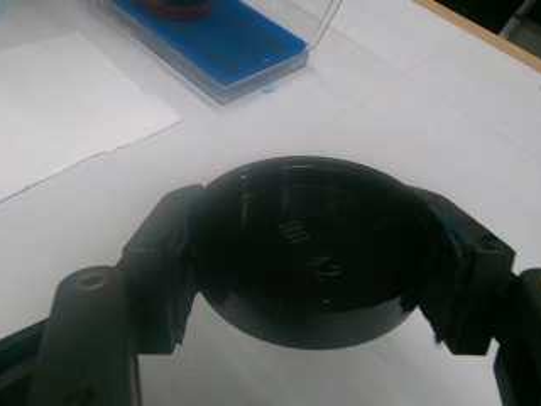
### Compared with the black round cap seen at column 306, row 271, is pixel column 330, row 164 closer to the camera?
No.

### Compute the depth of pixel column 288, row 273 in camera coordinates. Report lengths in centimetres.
About 9.5 centimetres.

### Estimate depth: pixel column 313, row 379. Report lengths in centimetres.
About 14.1 centimetres.

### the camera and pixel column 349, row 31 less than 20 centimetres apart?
No.

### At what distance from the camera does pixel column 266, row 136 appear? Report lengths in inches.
About 8.7 inches.

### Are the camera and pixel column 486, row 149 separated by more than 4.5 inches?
Yes.

